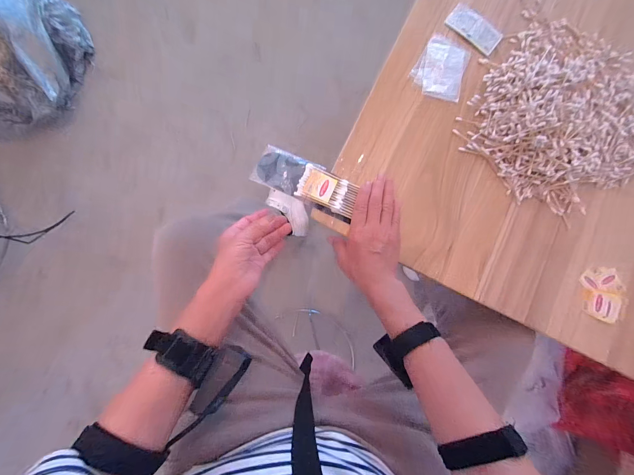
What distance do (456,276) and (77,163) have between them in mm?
1104

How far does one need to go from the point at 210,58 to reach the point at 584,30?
1021 millimetres

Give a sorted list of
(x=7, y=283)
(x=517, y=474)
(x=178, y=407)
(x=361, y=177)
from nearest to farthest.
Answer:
(x=517, y=474) → (x=178, y=407) → (x=361, y=177) → (x=7, y=283)

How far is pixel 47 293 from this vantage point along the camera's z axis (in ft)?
2.752

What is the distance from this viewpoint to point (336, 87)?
39.90 inches

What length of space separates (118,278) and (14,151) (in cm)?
53.6

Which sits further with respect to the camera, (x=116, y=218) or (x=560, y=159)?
(x=116, y=218)

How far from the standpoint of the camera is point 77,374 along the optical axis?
31.66 inches

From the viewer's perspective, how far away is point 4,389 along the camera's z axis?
2.599ft

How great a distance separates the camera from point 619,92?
46.6cm

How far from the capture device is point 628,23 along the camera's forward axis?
1.688 feet

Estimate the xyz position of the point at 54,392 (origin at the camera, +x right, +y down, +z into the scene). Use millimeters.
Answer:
(-781, 463, 792)

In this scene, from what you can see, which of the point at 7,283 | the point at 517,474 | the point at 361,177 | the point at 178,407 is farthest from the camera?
the point at 7,283

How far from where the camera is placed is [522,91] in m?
0.443

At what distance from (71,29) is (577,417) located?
2060 millimetres

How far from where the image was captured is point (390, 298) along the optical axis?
34.7 cm

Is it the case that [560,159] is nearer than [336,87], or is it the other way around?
[560,159]

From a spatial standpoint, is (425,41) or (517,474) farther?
(425,41)

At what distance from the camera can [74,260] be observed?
2.768 feet

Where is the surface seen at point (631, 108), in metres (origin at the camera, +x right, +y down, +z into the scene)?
(0.547, -0.224, 0.463)

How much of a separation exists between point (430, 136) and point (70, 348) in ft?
3.751

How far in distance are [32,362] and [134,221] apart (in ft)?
1.706

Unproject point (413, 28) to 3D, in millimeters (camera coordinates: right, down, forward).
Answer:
(166, -362, 460)
